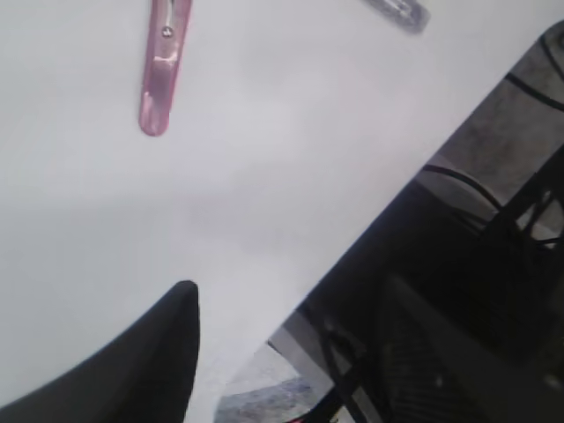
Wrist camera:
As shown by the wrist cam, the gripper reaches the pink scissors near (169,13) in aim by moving up.
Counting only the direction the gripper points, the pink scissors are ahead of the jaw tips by 13.7 cm.
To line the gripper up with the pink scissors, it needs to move 6.0 cm to the left.
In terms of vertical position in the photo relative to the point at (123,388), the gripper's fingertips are further up.
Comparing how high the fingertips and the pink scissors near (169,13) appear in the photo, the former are lower.
